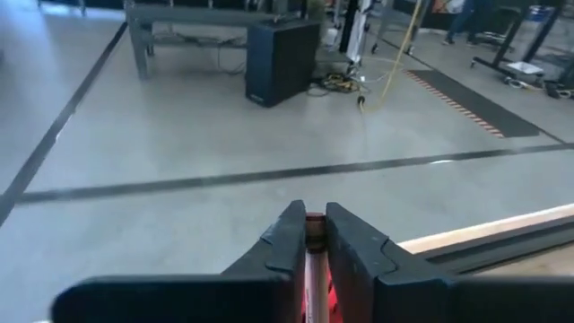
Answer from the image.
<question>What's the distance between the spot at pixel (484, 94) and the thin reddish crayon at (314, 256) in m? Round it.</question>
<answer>3.6 m</answer>
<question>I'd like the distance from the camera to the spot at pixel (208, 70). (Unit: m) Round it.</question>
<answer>2.7 m</answer>
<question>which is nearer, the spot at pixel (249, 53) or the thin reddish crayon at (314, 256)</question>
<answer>the thin reddish crayon at (314, 256)</answer>
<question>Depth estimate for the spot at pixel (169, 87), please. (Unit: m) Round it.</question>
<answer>2.3 m</answer>
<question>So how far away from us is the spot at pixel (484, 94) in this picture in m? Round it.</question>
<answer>3.0 m</answer>
